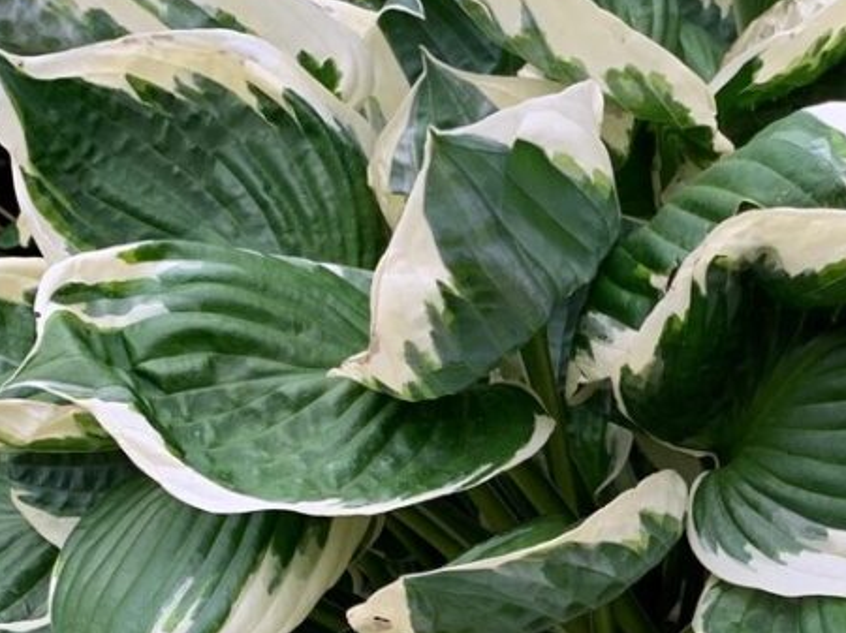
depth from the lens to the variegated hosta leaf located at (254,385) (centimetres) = 97.6
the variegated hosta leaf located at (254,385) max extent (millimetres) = 212
